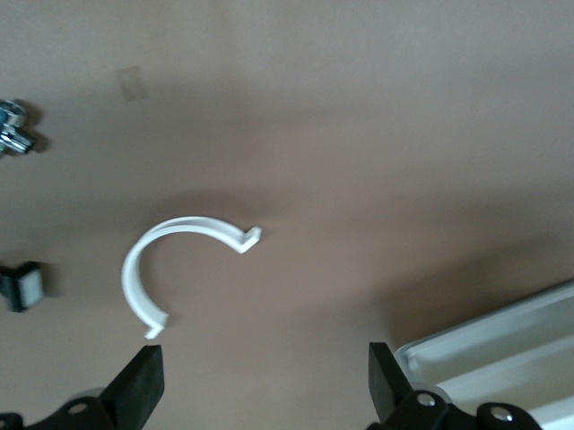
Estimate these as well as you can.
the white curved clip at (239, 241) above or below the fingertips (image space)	above
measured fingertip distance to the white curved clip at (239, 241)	23 centimeters
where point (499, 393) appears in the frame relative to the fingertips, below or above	below
